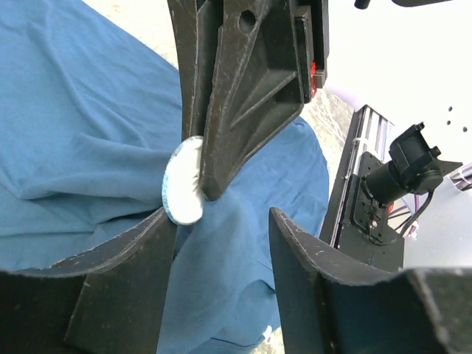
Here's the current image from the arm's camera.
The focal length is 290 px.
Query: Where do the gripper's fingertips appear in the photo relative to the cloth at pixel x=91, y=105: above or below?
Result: below
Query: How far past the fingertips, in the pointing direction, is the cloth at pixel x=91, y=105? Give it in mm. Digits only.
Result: 221
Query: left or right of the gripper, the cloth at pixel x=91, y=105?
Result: left
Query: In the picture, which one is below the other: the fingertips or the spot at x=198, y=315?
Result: the spot at x=198, y=315
